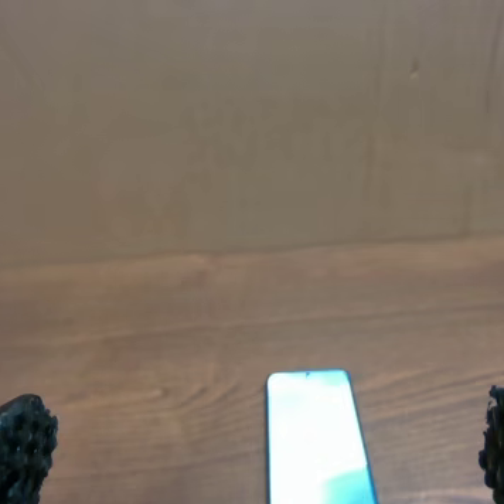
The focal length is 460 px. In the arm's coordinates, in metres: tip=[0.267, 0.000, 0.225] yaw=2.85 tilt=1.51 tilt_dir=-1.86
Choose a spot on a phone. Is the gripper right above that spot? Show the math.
Phone: pixel (313, 439)
Going straight down, the gripper lands: below the image
Error right in the image ≈ 0.029 m
Error up in the image ≈ 0.178 m
Image right, in the arm's axes = (cos(yaw), sin(yaw)) = (cos(2.85), sin(2.85)) = (-0.958, 0.287)
Image up, in the arm's axes = (-sin(yaw), cos(yaw)) = (-0.287, -0.958)
Move = error right · image right + error up · image up = 0.029 · (-0.958, 0.287) + 0.178 · (-0.287, -0.958) = (-0.079, -0.162) m
Goal = tip + move = (0.267, 0.000) + (-0.079, -0.162) = (0.188, -0.162) m
Distance to move = √((-0.079)² + (-0.162)²) = 0.180 m
Lined up (within 0.02 m)? 0.180 ≥ 0.02, so no
